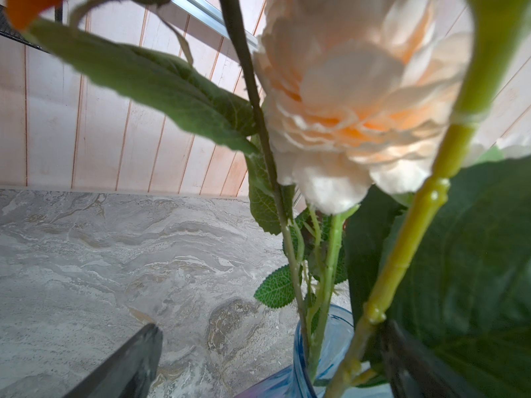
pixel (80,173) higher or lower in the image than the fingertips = higher
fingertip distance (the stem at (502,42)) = 11 centimetres
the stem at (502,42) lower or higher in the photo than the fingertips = higher
